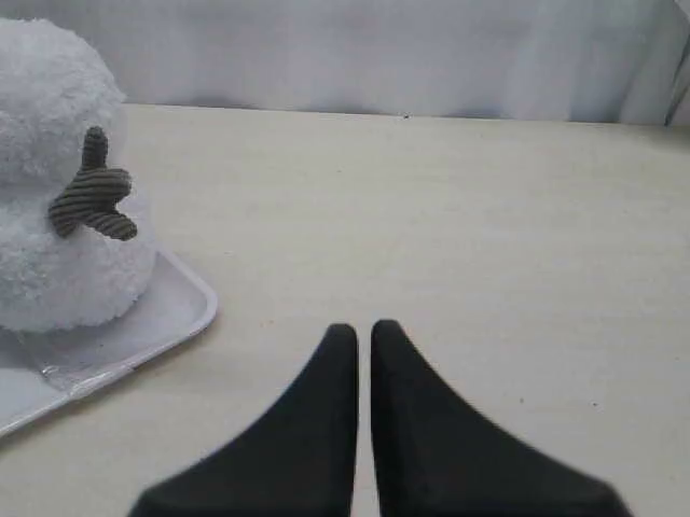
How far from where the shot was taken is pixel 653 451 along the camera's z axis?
1.028 ft

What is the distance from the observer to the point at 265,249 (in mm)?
440

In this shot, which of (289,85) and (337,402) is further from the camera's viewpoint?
(289,85)

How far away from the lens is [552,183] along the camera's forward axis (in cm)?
58.5

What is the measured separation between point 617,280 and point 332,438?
44.5cm

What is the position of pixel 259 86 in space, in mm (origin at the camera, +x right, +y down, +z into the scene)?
(-109, -194, 689)

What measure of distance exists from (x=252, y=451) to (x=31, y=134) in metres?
0.266

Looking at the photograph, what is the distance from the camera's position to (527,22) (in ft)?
2.155

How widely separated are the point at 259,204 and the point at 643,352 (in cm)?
33.3

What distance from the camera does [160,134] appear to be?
59.7 cm

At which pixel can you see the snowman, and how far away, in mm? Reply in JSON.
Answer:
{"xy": [53, 162], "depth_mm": 278}

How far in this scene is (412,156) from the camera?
60.9 cm

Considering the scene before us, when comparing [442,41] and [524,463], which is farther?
[442,41]

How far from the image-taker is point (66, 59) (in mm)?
271

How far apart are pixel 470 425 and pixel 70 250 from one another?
275mm

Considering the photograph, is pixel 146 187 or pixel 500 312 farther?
pixel 146 187

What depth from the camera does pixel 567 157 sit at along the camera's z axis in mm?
644

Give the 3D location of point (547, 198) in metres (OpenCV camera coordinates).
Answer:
(0.211, -0.039, 0.554)
